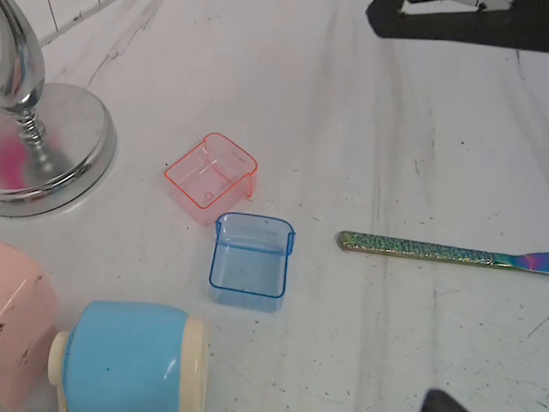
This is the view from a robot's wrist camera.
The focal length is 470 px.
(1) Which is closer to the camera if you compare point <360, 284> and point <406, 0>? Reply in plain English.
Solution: Closer: point <406, 0>
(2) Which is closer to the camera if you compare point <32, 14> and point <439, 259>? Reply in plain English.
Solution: Closer: point <439, 259>
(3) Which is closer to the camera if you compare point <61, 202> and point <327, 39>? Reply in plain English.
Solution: Closer: point <61, 202>
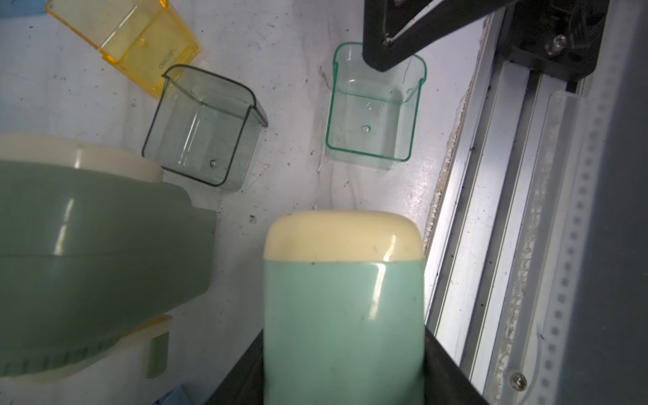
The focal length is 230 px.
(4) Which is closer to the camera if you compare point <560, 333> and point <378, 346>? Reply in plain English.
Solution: Closer: point <378, 346>
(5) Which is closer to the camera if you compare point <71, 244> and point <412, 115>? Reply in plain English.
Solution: Closer: point <71, 244>
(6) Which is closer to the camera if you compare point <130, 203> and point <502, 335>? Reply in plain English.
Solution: Closer: point <130, 203>
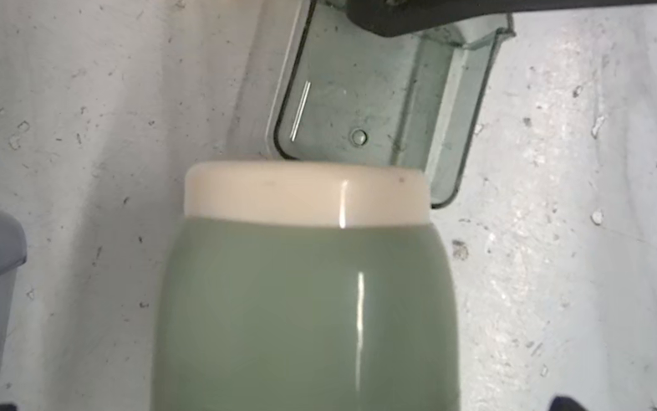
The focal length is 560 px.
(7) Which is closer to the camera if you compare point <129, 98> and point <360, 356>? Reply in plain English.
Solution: Closer: point <360, 356>
